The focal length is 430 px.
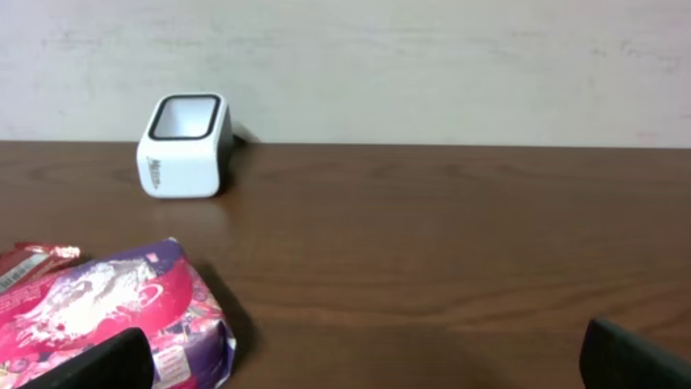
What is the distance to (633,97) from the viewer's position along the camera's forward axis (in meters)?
0.54

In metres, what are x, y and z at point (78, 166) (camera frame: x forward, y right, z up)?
(0.573, -0.353, 0.037)

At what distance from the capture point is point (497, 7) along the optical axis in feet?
1.65

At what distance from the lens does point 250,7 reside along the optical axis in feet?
1.73

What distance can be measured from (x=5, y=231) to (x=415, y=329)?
42.6cm

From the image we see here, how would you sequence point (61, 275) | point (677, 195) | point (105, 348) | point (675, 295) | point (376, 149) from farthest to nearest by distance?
point (376, 149) > point (677, 195) > point (675, 295) > point (61, 275) > point (105, 348)

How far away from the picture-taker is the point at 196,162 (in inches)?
17.95

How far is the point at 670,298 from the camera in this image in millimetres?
326

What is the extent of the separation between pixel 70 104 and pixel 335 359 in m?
0.55

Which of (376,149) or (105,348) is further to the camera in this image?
(376,149)

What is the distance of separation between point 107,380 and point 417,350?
247 millimetres

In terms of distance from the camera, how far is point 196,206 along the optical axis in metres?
0.47

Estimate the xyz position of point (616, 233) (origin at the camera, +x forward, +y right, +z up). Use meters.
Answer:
(0.405, 0.266, -0.038)

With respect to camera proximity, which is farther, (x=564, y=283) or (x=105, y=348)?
(x=564, y=283)

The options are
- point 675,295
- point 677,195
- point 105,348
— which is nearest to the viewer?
point 105,348

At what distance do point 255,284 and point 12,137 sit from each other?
0.53 meters

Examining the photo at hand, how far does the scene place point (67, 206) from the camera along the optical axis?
1.589 feet

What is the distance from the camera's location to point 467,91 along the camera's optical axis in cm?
55.5

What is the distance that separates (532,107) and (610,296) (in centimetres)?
30.2

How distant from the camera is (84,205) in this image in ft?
1.58

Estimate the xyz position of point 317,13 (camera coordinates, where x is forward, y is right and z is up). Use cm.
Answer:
(52.3, -3.3, 21.8)

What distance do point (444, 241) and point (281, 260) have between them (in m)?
0.15

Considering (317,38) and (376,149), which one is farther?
(376,149)
